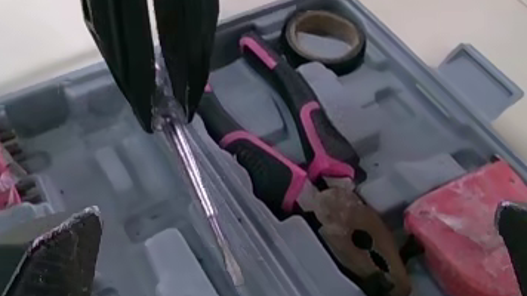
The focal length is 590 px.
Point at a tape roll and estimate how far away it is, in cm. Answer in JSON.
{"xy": [329, 39], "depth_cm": 31.1}
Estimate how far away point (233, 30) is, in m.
0.296
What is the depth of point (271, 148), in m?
0.256
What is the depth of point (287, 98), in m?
0.279
